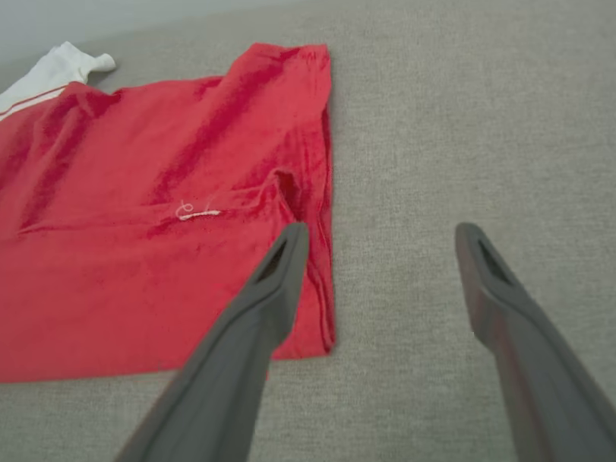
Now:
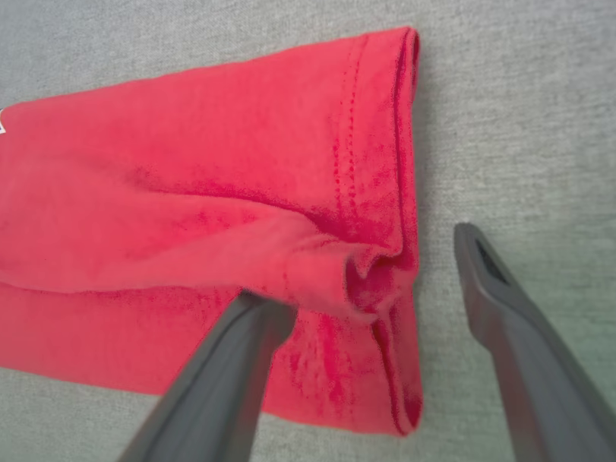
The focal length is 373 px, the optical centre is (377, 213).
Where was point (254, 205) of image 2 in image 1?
hidden
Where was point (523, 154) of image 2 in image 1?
[400, 330]
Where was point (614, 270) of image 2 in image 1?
[449, 407]
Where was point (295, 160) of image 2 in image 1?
hidden
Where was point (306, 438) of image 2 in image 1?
out of view
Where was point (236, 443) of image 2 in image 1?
on the gripper
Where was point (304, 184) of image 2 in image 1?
hidden
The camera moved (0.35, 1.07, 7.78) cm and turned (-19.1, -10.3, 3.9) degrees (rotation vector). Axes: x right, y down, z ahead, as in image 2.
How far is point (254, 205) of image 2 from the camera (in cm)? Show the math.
Same point in image 1: hidden, so can't triangulate
Estimated depth ≈ 11.9 cm
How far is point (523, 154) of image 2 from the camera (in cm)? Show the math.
Same point in image 1: (400, 330)
Lens distortion: small
With the camera's turn undone = (400, 330) rotated by (19.1, 10.3, -3.9) degrees = (470, 199)
Disparity in x = 470 − 523 = -53 px
Pixels from centre = 470 − 377 = 93 px
Depth = (focal length × move right − pixels from centre × move ahead) ÷ disparity = (373 × 0.35 − 93 × 7.78) ÷ (-53) = (130.55 − 723.54) ÷ (-53) = -592.99 ÷ (-53) = 11.2 cm
